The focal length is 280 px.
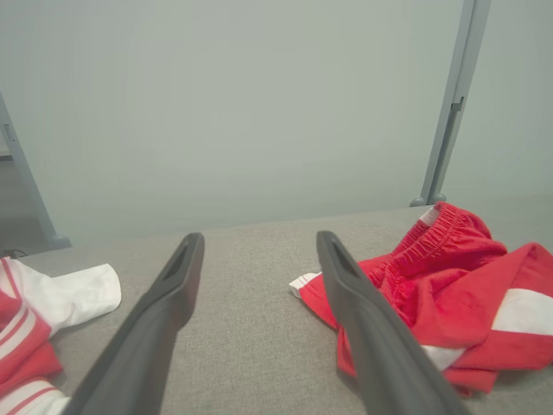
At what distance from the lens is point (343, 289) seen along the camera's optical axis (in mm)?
78

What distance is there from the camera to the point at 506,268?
0.711 feet

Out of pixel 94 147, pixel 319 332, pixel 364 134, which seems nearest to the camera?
pixel 319 332

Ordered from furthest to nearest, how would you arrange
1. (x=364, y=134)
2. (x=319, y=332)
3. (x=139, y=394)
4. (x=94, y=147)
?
(x=364, y=134) > (x=94, y=147) > (x=319, y=332) > (x=139, y=394)

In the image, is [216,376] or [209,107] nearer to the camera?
[216,376]

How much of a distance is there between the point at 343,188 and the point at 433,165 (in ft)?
0.84

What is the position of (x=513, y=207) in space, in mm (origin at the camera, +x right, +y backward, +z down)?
(384, -461, 0)

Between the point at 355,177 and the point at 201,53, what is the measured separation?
1.467 feet

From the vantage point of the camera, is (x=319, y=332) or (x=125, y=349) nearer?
(x=125, y=349)

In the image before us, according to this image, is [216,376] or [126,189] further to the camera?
[126,189]

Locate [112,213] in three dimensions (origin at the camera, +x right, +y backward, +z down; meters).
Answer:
(-0.385, -0.646, 0.014)

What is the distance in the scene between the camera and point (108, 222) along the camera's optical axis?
25.67 inches

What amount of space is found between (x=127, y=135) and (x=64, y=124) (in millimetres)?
120

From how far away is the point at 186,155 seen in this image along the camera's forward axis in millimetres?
625

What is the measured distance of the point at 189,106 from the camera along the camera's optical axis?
58.5cm

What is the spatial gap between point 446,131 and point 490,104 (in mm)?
119

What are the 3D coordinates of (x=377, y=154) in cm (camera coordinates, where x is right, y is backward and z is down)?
(24.8, -71.9, -13.2)

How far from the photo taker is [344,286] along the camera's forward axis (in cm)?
7.8

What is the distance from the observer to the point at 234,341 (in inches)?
8.79

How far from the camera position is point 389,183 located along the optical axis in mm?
764

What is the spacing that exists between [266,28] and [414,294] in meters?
0.55

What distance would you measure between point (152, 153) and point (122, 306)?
0.42m

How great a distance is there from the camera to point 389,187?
768 millimetres
